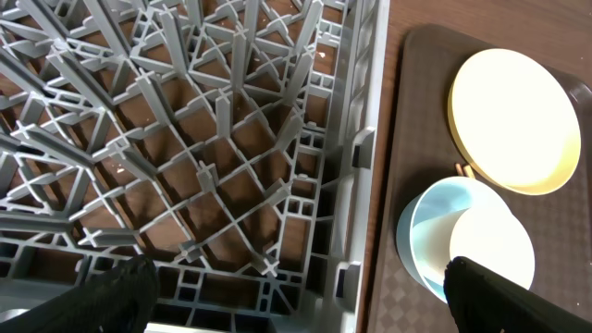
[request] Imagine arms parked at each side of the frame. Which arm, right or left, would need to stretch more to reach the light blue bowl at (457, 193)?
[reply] left
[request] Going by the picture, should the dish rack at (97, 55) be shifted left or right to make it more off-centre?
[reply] left
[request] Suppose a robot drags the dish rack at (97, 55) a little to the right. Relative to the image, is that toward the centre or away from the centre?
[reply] toward the centre
